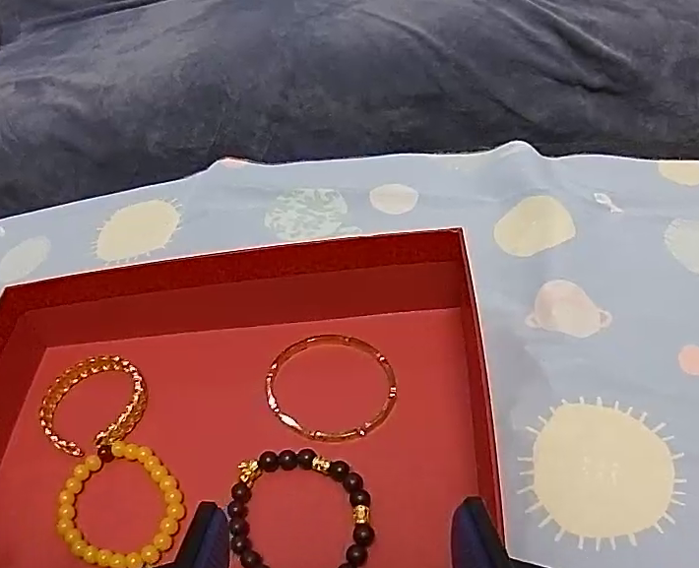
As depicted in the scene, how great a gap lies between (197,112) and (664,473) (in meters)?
0.738

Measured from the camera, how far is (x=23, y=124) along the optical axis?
82.1 cm

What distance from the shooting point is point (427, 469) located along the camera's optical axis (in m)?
0.231

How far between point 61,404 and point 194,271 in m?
0.101

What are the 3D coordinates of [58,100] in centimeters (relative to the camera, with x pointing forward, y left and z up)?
(82.0, 43.2, 28.9)

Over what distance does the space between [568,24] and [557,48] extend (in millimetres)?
41

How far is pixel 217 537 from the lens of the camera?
10.4 centimetres

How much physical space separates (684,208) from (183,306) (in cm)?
28.8

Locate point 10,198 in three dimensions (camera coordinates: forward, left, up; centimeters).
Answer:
(85.5, 53.1, 15.1)

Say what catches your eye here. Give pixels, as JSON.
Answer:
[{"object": "gold chain bangle", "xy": [96, 396]}, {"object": "dark bead bracelet", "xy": [305, 526]}, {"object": "thin gold bangle", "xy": [331, 386]}, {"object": "yellow bead bracelet", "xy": [119, 506]}, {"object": "red tray", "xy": [488, 396]}]

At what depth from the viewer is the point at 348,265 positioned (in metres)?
0.278

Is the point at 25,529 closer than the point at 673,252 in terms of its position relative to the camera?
Yes

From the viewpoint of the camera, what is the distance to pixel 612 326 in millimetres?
268

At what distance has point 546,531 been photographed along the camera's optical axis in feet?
0.666

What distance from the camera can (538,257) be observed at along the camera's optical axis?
30.2cm

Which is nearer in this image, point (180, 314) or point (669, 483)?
point (669, 483)

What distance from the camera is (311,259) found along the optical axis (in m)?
0.277

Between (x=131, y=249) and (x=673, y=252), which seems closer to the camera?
(x=673, y=252)
